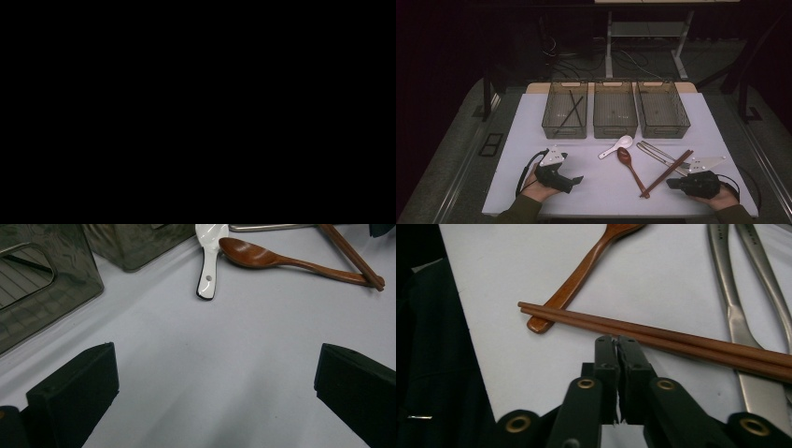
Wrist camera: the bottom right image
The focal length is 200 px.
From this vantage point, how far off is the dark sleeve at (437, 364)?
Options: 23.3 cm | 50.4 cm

23.3 cm

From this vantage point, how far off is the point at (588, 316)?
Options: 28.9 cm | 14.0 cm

14.0 cm

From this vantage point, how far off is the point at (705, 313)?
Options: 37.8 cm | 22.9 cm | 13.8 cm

13.8 cm

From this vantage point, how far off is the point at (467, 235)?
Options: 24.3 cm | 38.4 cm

24.3 cm

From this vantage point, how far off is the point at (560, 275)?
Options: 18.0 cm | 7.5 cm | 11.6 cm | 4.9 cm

18.0 cm

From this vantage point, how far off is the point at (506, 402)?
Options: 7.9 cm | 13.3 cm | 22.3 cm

13.3 cm

